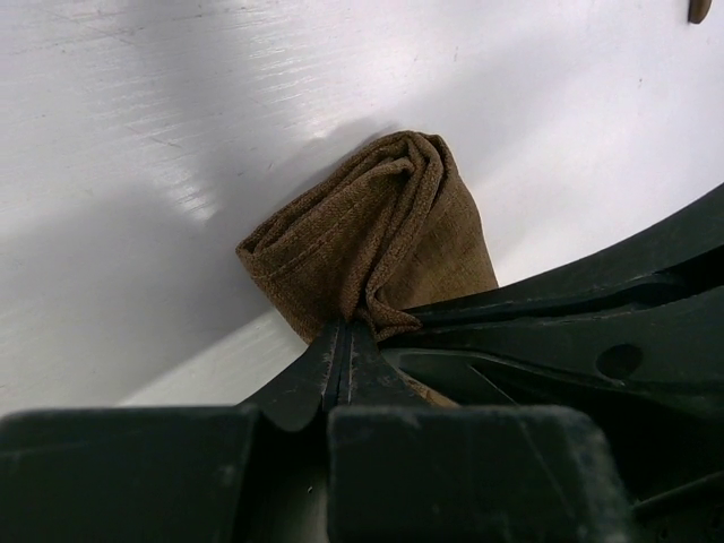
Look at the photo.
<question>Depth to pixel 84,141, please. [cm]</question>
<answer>About 10.5 centimeters.</answer>
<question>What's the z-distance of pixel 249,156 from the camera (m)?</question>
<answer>It's about 0.131 meters away.</answer>
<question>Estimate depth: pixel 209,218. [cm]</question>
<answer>Around 13.1 centimeters.</answer>
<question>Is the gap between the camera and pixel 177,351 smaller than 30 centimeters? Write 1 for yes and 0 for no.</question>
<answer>1</answer>
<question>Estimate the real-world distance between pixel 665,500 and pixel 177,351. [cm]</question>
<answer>Straight line: 13.4 centimeters.</answer>
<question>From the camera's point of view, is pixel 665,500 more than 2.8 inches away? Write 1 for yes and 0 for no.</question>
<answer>1</answer>
